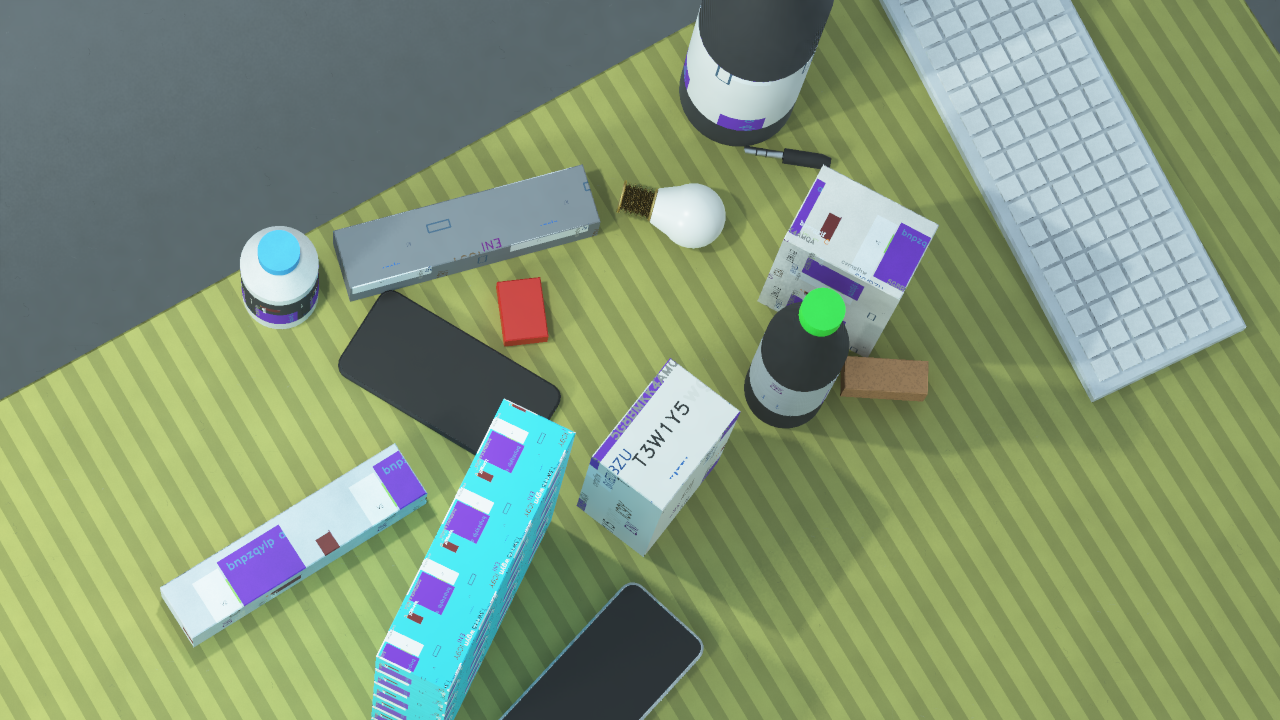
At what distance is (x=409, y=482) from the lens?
9.115 feet

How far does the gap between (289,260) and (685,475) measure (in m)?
0.323

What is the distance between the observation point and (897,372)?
9.319 ft

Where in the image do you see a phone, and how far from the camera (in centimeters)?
(439, 372), 283.0 centimeters

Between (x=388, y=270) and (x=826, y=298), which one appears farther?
(x=388, y=270)

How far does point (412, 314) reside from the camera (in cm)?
283.9

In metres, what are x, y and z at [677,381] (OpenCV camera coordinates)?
(0.026, 0.015, 2.680)

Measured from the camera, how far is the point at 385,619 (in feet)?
9.157

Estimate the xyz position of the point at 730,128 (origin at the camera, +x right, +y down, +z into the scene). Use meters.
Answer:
(0.067, -0.171, 2.858)

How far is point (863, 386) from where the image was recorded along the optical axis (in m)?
2.836

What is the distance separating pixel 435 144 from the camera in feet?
11.842

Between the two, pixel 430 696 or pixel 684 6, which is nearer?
pixel 430 696

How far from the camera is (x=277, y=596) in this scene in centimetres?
278.9

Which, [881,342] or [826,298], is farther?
[881,342]

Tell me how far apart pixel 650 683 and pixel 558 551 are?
0.387 feet

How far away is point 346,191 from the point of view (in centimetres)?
359.2

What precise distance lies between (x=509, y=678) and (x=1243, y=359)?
598mm

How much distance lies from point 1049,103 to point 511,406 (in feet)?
1.905
